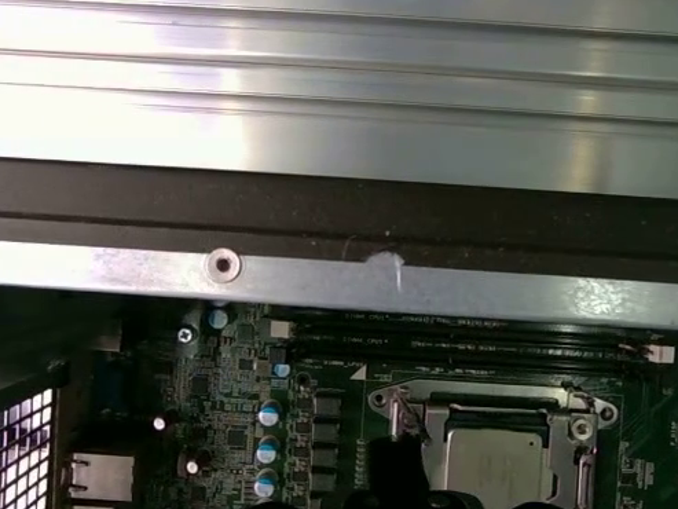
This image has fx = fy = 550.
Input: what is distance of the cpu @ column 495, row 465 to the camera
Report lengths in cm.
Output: 21.9
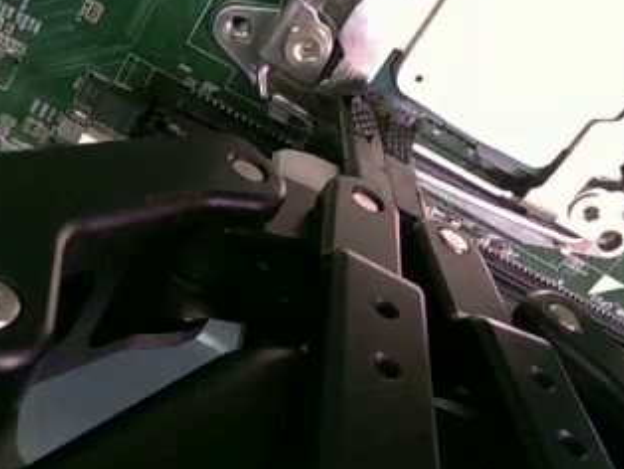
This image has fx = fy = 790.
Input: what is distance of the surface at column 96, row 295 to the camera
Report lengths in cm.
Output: 9.7
